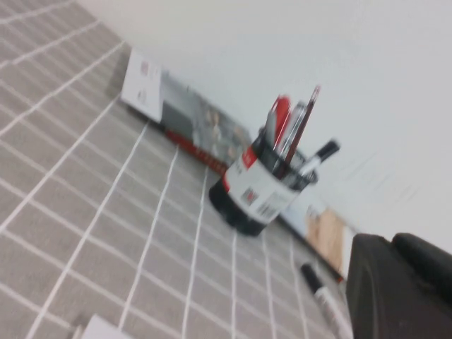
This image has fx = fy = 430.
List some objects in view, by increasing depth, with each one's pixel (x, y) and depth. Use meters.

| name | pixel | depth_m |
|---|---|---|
| white object | [341, 327] | 0.479 |
| white object | [311, 165] | 0.490 |
| red pen | [282, 104] | 0.500 |
| dark red pencil | [293, 147] | 0.508 |
| white object | [141, 87] | 0.577 |
| magazine | [187, 117] | 0.610 |
| brown cardboard piece | [325, 229] | 0.658 |

